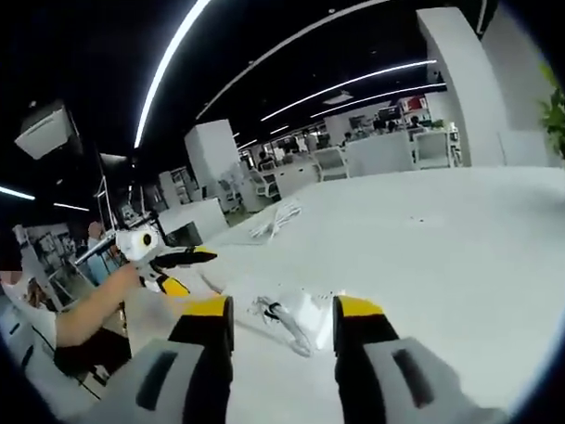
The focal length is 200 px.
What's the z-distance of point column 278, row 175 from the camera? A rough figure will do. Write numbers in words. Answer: Three hundred fourteen centimetres
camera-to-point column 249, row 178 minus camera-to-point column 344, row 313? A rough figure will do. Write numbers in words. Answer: Three hundred seventy-eight centimetres
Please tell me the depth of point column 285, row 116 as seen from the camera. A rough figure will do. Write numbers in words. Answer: Four hundred eighty-one centimetres
